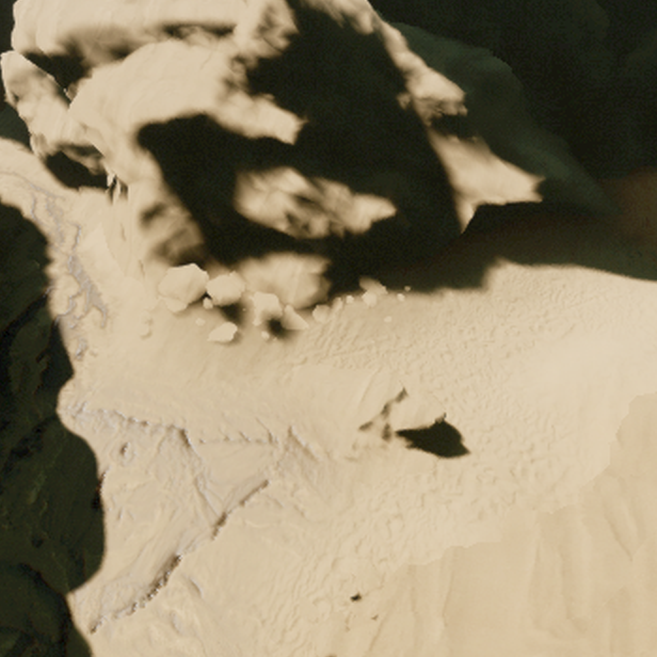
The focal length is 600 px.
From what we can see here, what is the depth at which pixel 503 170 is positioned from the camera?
2687cm

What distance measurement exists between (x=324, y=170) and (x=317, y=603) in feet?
49.9

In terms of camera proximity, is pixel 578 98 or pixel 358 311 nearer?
pixel 358 311

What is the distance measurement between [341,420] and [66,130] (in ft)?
64.3

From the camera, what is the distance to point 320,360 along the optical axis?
70.0ft

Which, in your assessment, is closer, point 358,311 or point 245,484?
point 245,484

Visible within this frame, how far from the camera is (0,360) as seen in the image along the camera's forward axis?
62.6 feet

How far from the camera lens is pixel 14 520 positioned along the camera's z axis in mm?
15426

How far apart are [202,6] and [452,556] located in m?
20.3

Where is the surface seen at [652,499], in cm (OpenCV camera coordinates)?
(728, 377, 1552)

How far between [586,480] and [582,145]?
2099cm

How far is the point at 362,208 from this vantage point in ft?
77.5

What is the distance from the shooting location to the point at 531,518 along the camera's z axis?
56.5 feet

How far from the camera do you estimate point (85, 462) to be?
1700 cm

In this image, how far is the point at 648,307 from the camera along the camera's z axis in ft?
84.8

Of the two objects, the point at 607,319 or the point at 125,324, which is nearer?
the point at 125,324

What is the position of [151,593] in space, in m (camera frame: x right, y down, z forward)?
(-4.28, 6.18, 14.72)

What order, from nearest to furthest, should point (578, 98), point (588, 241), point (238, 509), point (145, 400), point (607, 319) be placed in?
1. point (238, 509)
2. point (145, 400)
3. point (607, 319)
4. point (588, 241)
5. point (578, 98)

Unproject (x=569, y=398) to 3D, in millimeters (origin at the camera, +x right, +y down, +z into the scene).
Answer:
(7717, 2094, 21376)

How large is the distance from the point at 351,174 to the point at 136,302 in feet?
32.6

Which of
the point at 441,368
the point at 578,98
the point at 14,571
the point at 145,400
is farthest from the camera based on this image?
the point at 578,98

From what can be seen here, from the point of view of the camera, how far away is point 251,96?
22458 millimetres

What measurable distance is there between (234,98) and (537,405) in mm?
15214
